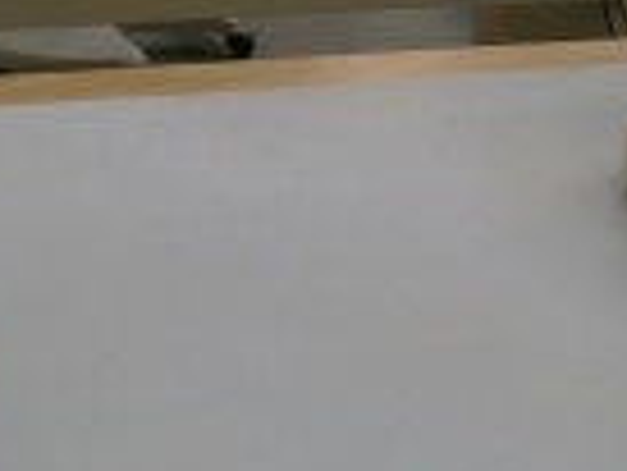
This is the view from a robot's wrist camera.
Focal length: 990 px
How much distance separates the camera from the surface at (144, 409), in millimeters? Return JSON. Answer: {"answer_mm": 255}
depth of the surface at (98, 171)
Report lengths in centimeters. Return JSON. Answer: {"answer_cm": 37.6}
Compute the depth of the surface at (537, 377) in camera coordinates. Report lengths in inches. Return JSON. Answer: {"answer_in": 10.8}
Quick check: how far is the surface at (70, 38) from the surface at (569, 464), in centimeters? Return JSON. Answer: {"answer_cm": 155.9}
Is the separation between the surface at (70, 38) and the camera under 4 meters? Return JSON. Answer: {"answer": true}
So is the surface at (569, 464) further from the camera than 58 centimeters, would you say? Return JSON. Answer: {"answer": false}
